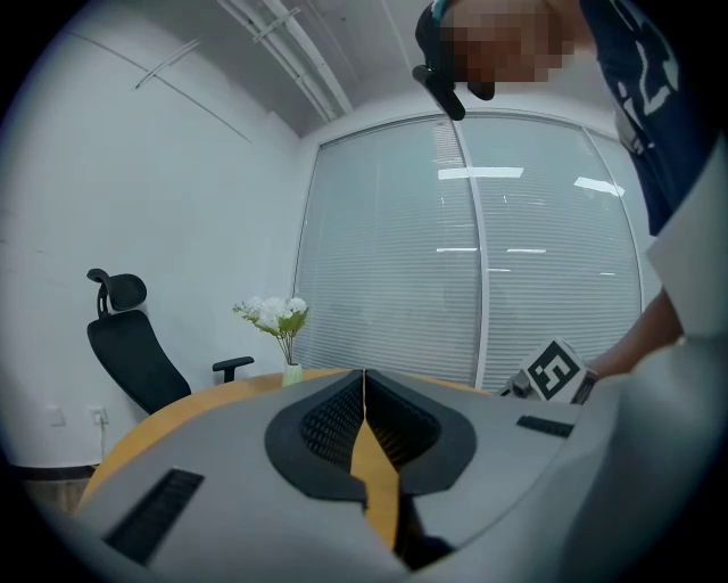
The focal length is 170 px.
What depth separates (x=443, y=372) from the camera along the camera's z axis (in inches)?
28.02

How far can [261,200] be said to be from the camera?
1.056 m

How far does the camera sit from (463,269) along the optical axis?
73.0 centimetres

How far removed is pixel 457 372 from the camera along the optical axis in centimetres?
68.6

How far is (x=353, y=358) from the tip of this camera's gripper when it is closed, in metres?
0.850

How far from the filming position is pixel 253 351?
1.041 metres

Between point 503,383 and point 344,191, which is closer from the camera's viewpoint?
point 503,383

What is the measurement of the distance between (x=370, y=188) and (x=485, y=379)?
119.7 cm

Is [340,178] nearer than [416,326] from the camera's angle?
No

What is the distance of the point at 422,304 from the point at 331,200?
2.876 ft

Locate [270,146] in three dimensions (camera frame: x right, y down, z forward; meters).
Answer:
(-0.731, -1.137, 1.039)

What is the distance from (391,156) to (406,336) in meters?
1.095

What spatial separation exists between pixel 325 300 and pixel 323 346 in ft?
0.913

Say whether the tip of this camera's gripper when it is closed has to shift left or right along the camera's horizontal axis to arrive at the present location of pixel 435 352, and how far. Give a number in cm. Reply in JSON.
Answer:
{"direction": "right", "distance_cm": 33.5}

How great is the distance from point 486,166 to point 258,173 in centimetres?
147.7

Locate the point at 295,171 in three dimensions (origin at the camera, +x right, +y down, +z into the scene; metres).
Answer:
(-0.567, -1.000, 1.244)

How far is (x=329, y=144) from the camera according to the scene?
1170mm

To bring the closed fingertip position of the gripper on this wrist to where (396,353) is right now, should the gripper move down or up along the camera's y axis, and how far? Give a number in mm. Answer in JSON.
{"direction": "down", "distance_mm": 269}

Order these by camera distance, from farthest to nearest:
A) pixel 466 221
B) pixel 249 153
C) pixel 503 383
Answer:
pixel 249 153 > pixel 466 221 > pixel 503 383

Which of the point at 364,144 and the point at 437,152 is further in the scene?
the point at 364,144

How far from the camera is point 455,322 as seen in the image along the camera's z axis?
0.720 metres

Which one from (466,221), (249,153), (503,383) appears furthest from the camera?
(249,153)

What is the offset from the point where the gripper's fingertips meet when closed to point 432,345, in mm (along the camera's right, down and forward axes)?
(324, 214, 638)

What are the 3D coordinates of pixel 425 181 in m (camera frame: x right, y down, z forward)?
(0.361, -0.601, 0.841)

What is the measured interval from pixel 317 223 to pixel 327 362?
88.8cm

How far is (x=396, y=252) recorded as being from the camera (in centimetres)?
86.8

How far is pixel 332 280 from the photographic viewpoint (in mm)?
997
